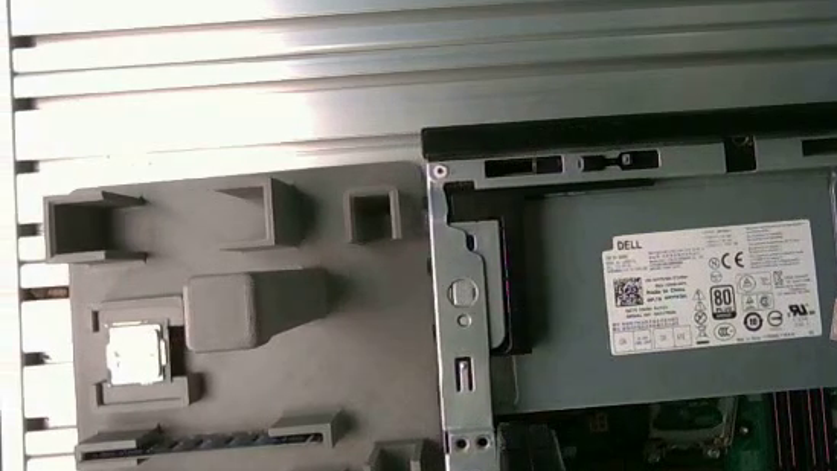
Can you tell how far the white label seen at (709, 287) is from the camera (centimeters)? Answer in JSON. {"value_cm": 21.7}
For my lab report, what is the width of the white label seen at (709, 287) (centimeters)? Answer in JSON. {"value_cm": 4.2}
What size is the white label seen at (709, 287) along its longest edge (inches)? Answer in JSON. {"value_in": 3.0}
